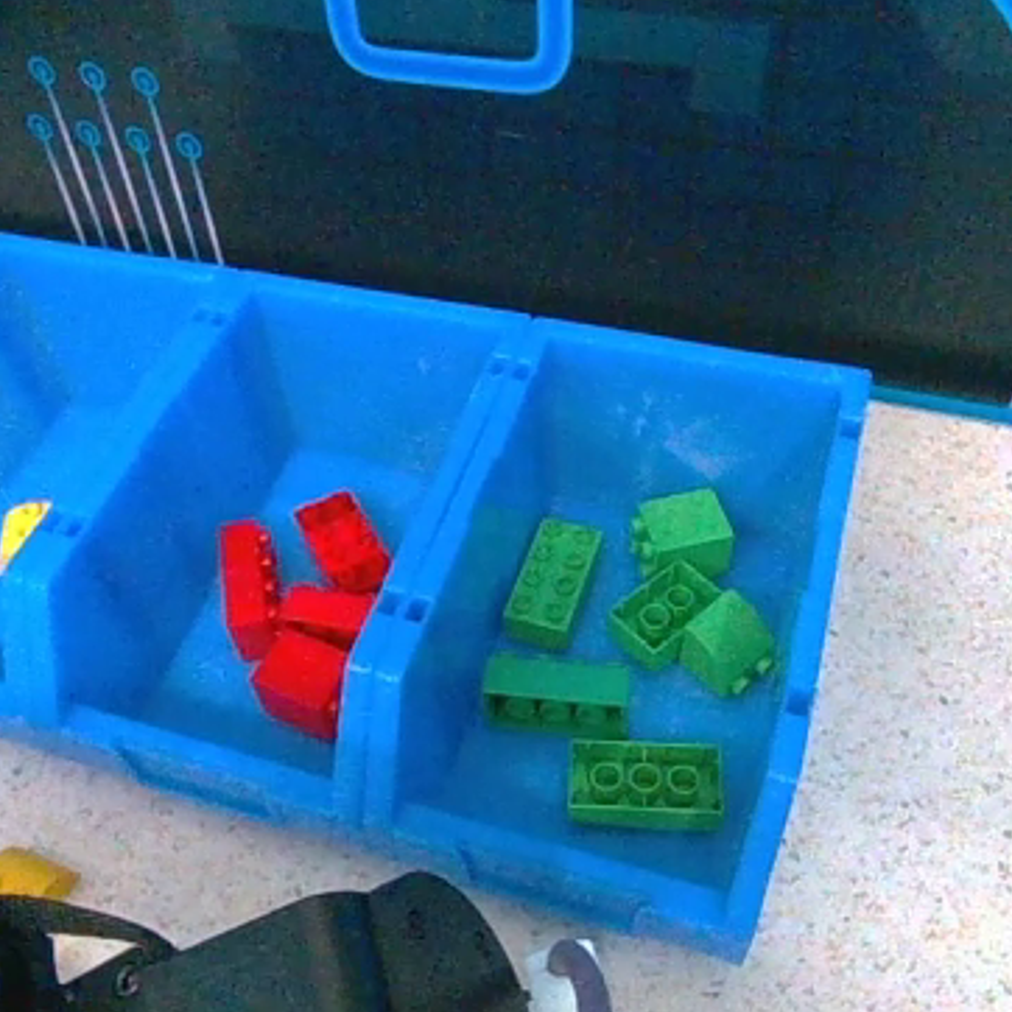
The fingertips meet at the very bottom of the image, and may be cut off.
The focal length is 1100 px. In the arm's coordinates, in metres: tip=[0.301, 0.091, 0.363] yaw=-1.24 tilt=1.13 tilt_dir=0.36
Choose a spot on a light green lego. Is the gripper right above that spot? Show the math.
Light green lego: at (725, 644)
Spot straight below the gripper: below the image
Offset right in the image: about 0.095 m
Offset up in the image: about 0.251 m
Image right, in the arm's axes = (cos(yaw), sin(yaw)) = (cos(-1.24), sin(-1.24)) = (0.325, -0.946)
Image up, in the arm's axes = (-sin(yaw), cos(yaw)) = (0.946, 0.325)
Move = offset right * image right + offset up * image up = 0.095 * (0.325, -0.946) + 0.251 * (0.946, 0.325) = (0.268, -0.008) m
Target = tip + move = (0.301, 0.091) + (0.268, -0.008) = (0.569, 0.083) m
Length of the move = sqrt(0.268^2 + (-0.008)^2) = 0.268 m
Lined up (within 0.02 m)? 0.268 >= 0.02, so no
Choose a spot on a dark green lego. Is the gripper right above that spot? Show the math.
Dark green lego: at (526, 691)
Spot straight below the gripper: below the image
Offset right in the image: about 0.006 m
Offset up in the image: about 0.230 m
Image right, in the arm's axes = (cos(yaw), sin(yaw)) = (cos(-1.24), sin(-1.24)) = (0.325, -0.946)
Image up, in the arm's axes = (-sin(yaw), cos(yaw)) = (0.946, 0.325)
Move = offset right * image right + offset up * image up = 0.006 * (0.325, -0.946) + 0.230 * (0.946, 0.325) = (0.220, 0.069) m
Target = tip + move = (0.301, 0.091) + (0.220, 0.069) = (0.521, 0.160) m
Length of the move = sqrt(0.220^2 + 0.069^2) = 0.231 m
Lined up (within 0.02 m)? 0.231 >= 0.02, so no
